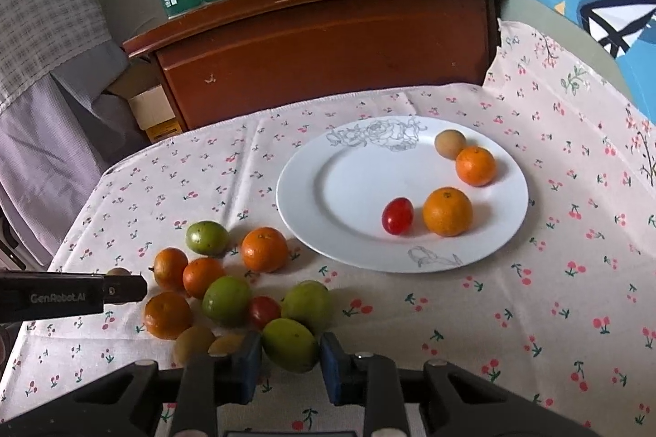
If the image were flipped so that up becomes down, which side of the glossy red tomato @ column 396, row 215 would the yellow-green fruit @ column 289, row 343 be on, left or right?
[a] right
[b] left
b
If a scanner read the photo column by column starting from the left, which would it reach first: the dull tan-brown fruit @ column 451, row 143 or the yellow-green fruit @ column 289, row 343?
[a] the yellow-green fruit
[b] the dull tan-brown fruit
a
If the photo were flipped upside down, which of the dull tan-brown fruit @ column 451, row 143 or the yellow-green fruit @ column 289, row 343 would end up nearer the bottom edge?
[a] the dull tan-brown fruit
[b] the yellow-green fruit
a
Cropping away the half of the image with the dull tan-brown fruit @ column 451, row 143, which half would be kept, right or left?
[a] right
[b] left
b
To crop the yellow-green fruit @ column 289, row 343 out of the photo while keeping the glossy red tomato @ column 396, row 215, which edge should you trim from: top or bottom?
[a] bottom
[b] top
a
